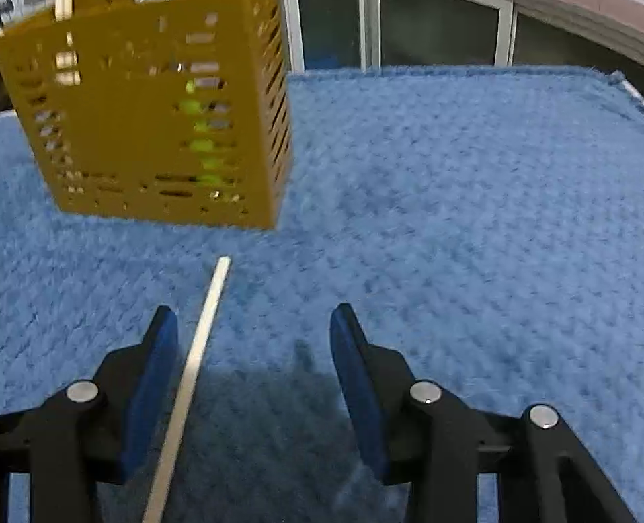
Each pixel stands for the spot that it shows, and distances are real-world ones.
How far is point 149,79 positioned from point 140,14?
0.105 feet

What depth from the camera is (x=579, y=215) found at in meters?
0.23

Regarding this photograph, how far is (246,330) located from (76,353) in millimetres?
83

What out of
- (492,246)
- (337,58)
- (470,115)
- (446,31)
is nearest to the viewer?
(492,246)

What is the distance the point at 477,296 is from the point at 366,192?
9.4 centimetres

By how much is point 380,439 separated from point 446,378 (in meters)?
0.10

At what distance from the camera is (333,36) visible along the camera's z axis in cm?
120.2

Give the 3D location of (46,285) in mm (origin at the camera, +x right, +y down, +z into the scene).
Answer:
(-151, 18, 194)

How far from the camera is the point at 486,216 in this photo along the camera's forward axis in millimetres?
230

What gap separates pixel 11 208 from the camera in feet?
0.79

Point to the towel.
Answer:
[518,234]

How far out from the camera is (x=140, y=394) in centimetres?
8.1

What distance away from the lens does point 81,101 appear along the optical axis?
173mm

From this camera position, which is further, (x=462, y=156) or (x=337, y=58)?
(x=337, y=58)

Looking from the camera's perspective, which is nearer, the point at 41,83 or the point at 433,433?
the point at 433,433

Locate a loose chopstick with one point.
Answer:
[183, 409]

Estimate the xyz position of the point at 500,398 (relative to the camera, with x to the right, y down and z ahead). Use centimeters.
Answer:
(7.6, 5.9, 15.7)

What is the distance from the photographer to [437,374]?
0.546 ft

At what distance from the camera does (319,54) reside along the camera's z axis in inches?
47.94
